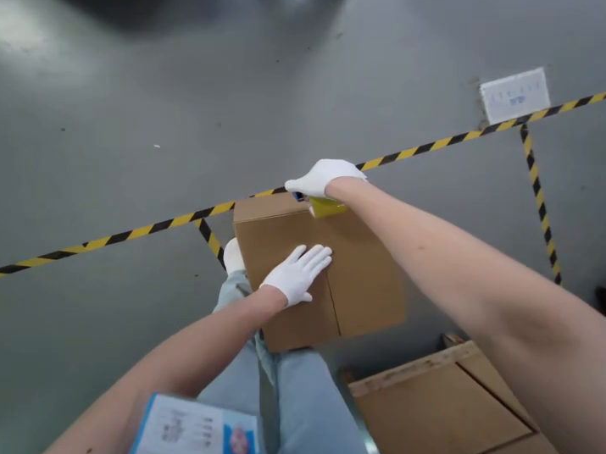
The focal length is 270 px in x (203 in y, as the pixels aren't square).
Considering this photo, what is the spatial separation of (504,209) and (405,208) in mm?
1300

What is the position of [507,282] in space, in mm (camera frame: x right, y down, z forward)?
(158, 56, 229)

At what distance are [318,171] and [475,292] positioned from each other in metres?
0.273

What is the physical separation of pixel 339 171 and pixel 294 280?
30.5cm

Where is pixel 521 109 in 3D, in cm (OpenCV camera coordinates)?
(92.9, -66.8, 114.9)

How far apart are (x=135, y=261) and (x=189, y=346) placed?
80.8 centimetres

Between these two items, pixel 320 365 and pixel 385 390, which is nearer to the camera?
pixel 320 365

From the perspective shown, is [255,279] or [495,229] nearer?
[255,279]

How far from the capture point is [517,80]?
1.068m

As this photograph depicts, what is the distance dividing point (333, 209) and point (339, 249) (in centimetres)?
21.6

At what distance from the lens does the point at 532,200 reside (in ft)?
4.495

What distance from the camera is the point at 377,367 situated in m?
1.386

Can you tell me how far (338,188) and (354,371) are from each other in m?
1.452

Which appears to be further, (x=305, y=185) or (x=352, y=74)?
(x=352, y=74)

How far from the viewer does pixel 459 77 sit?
0.972 m

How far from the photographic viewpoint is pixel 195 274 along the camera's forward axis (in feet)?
3.414

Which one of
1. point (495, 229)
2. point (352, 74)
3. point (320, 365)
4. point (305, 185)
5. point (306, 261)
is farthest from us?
point (495, 229)

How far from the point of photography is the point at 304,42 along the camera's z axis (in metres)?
0.825

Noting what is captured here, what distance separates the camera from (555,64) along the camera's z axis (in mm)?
1077

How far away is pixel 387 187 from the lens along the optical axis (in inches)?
43.95

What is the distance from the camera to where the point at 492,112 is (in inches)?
43.34

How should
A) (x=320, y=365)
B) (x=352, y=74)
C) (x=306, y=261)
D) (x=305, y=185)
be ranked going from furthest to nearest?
(x=352, y=74) > (x=320, y=365) > (x=306, y=261) > (x=305, y=185)

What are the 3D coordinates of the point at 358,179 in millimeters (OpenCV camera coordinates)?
(72, -82, 349)
